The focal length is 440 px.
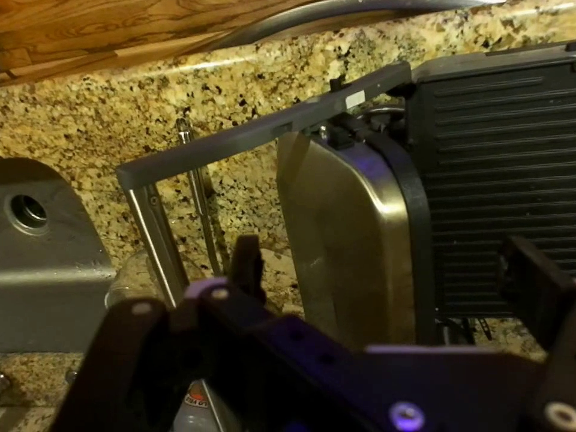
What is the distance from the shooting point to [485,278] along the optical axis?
0.473 m

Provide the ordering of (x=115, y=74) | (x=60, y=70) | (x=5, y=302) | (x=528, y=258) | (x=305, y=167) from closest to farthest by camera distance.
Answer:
(x=528, y=258)
(x=305, y=167)
(x=115, y=74)
(x=60, y=70)
(x=5, y=302)

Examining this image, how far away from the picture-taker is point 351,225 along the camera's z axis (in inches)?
13.39

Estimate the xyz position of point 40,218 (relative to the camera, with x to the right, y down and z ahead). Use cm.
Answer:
(-59.2, 0.6, 106.9)

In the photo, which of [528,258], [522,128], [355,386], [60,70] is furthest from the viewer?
[60,70]

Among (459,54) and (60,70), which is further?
(60,70)

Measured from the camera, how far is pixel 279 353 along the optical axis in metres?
0.087

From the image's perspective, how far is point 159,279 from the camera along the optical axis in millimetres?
311

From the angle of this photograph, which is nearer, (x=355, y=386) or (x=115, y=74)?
(x=355, y=386)

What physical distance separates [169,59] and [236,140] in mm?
321

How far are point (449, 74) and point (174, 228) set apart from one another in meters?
0.443

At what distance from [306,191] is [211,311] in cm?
26.3

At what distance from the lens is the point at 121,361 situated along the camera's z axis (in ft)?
0.297

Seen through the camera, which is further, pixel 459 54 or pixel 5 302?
pixel 5 302

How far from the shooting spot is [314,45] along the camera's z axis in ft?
1.655

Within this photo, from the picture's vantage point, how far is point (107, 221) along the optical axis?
0.684 meters

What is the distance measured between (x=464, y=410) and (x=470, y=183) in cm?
38.2

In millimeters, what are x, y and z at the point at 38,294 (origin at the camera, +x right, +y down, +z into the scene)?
(-603, 191, 1079)

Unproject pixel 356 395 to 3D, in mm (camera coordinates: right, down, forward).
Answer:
(11, 30, 73)

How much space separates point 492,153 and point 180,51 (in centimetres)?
40.2

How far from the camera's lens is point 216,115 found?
566 mm

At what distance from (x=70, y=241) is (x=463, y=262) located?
0.926 m

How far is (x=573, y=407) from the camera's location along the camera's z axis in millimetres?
69
